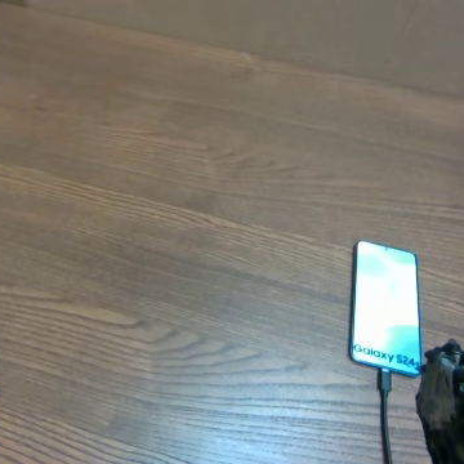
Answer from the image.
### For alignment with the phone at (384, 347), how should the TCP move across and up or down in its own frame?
Right: 21.3 cm, then down: 24.0 cm.

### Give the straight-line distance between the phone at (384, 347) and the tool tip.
About 42.8 cm.

